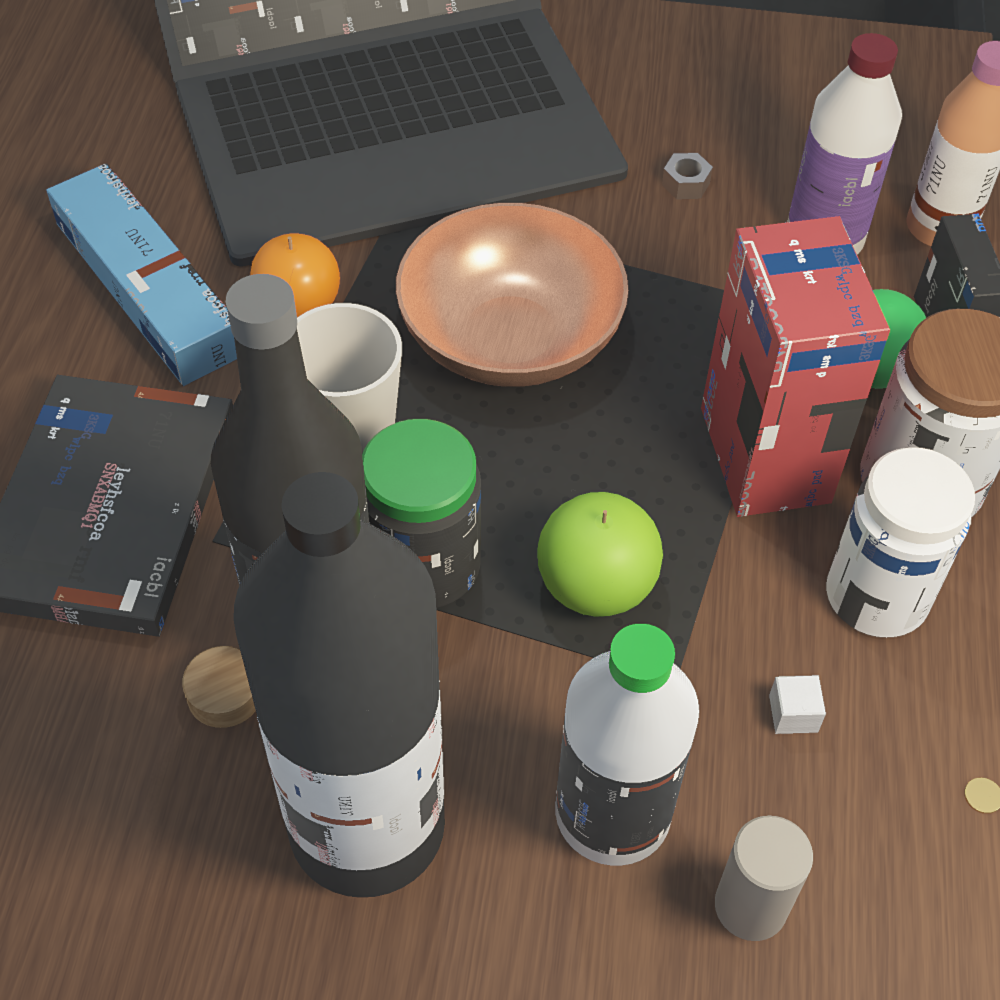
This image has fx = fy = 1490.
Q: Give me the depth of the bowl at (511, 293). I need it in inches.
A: 42.0
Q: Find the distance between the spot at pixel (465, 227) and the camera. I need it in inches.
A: 41.7
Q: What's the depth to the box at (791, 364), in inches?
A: 33.1
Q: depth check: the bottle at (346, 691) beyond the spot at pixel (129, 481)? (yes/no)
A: no
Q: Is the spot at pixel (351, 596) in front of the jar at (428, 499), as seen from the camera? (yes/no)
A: yes
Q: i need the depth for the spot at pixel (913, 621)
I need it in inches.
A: 35.4
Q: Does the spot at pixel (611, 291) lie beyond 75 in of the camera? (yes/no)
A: no
